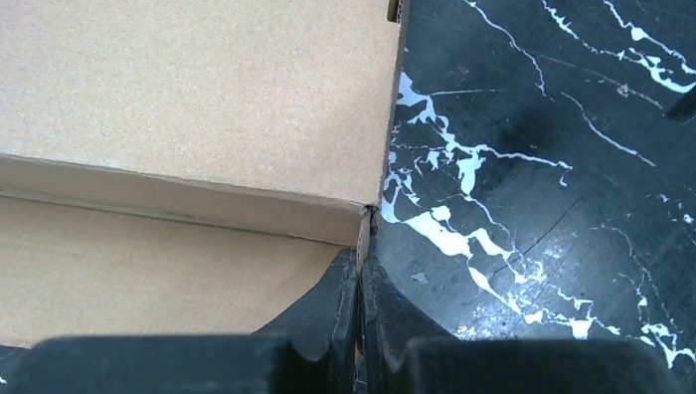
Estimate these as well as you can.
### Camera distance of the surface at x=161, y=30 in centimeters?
17 cm.

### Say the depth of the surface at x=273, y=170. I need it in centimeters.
13 cm.

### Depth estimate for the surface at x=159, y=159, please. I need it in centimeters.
14 cm.

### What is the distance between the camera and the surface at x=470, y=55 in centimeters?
21 cm.

